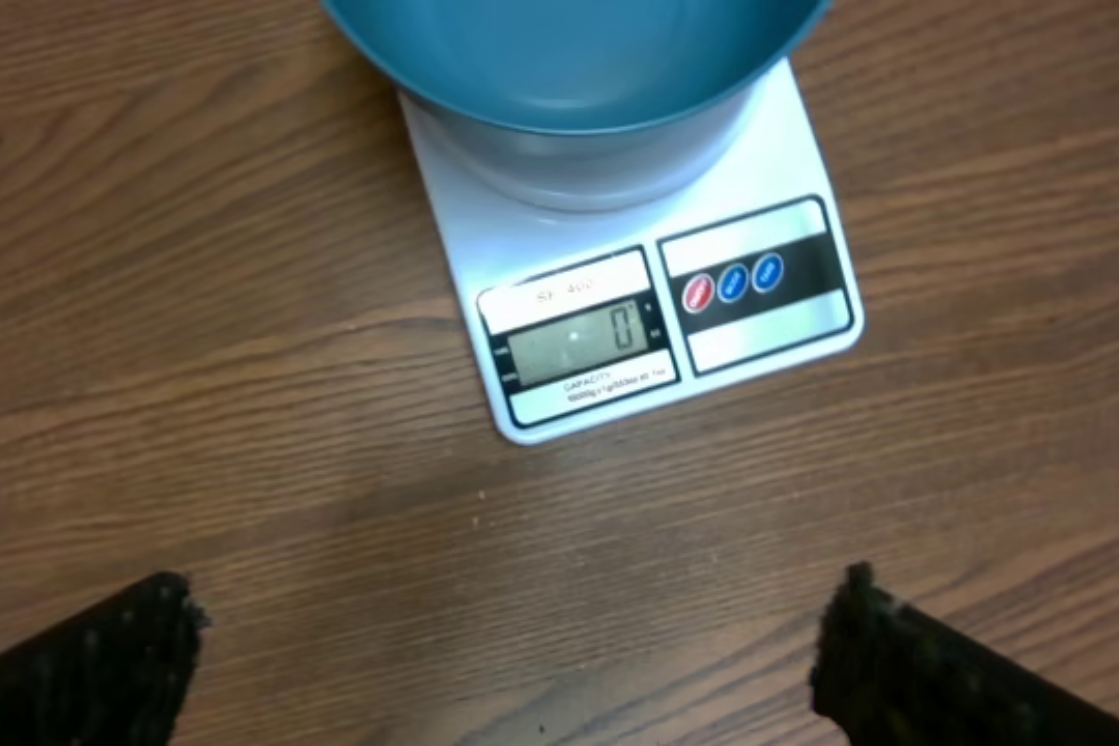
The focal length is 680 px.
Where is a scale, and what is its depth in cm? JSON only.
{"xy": [639, 303], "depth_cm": 26.1}
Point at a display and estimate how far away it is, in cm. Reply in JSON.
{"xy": [585, 340], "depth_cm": 26.1}
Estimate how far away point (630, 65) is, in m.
0.25
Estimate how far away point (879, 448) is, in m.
0.28
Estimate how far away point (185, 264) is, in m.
0.28
